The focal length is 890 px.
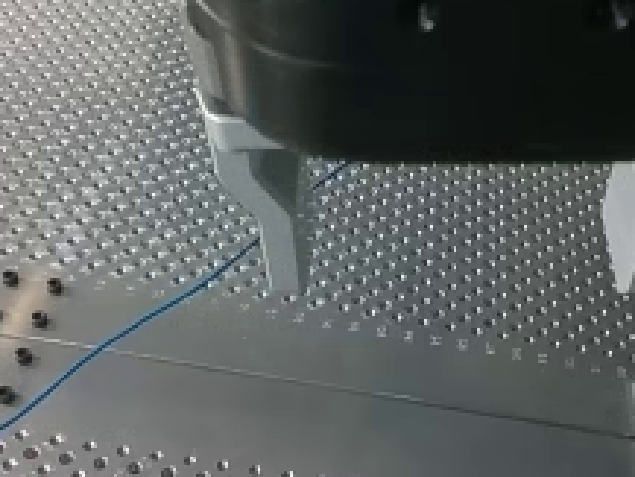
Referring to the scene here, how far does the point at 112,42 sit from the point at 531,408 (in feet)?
1.646

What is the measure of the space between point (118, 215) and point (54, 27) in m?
0.248

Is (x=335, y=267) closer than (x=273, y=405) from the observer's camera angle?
No

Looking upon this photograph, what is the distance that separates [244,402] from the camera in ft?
1.905

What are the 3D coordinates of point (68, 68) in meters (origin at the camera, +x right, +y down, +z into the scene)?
(-0.215, -0.148, 0.797)

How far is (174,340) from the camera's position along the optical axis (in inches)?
23.94

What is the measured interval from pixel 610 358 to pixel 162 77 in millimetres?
453

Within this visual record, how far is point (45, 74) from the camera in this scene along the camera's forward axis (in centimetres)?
78.9

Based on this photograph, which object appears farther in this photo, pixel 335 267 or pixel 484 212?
pixel 484 212

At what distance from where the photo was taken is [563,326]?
0.659m

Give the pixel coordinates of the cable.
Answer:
(130, 326)

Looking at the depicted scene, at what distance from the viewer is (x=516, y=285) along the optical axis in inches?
26.85

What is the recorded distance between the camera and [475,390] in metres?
0.608

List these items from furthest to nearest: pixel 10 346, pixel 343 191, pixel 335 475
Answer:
pixel 343 191
pixel 10 346
pixel 335 475

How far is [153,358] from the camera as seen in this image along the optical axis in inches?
23.46

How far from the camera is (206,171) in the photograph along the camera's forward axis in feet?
2.396

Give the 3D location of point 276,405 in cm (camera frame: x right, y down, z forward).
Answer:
(-2.6, 10.8, 58.1)

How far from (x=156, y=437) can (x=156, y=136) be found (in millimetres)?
286
